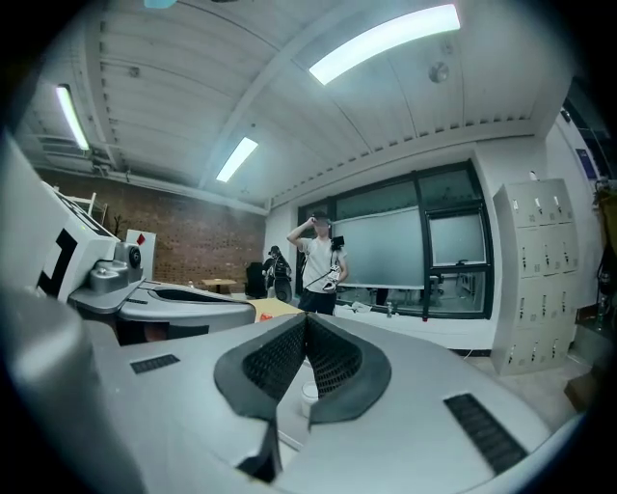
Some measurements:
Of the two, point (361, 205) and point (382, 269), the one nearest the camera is point (382, 269).
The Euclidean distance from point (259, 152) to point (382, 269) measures 2.74 m.
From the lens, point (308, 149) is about 2.04 m away.
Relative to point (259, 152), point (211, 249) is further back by 0.90 m.
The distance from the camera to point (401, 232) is 2.04 m.
